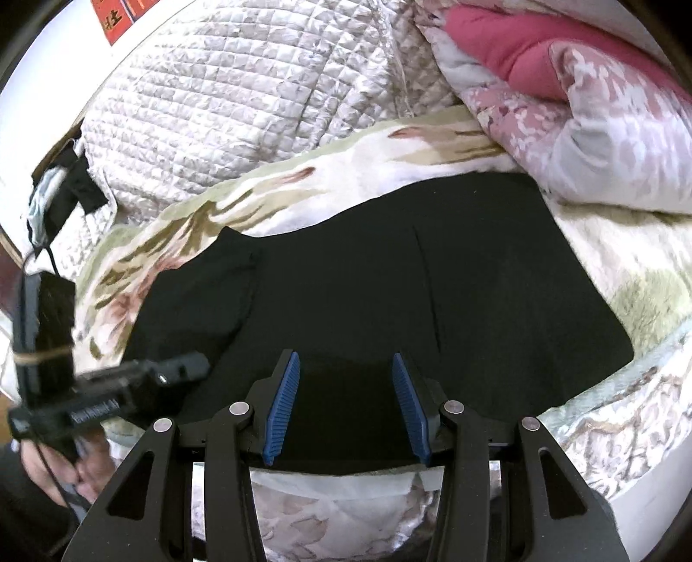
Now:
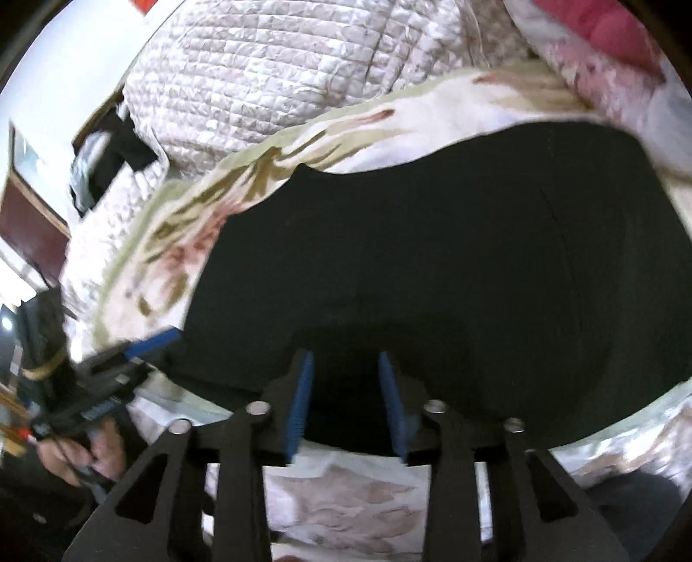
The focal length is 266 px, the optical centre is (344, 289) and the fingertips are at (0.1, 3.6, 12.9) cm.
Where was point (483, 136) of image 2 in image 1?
[379, 197]
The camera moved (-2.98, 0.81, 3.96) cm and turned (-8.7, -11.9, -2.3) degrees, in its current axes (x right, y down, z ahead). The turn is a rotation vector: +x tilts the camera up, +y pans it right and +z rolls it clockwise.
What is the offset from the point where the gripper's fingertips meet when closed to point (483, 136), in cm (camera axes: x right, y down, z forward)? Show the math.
In image 1: (379, 197)
Lens distortion: too large to triangulate
Depth ≈ 14.6 cm
Right of the camera ≈ 9.8 cm
Down from the camera ≈ -10.8 cm
Offset = (right, down, depth) - fingertips = (9.8, -10.8, 14.6) - (0.1, 3.6, 12.9) = (9.7, -14.4, 1.7) cm
Would closing now pinch that exact spot? no
